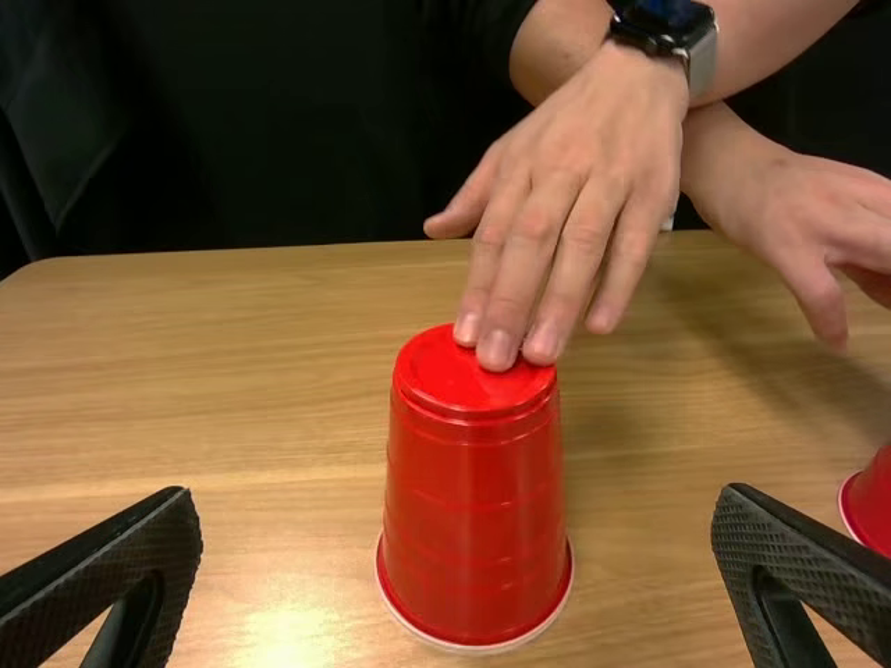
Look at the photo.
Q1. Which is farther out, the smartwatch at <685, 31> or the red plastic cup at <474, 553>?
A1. the smartwatch

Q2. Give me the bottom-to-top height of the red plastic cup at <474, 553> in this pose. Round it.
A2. 11 centimeters

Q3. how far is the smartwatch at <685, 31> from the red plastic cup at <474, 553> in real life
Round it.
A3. 27 centimeters

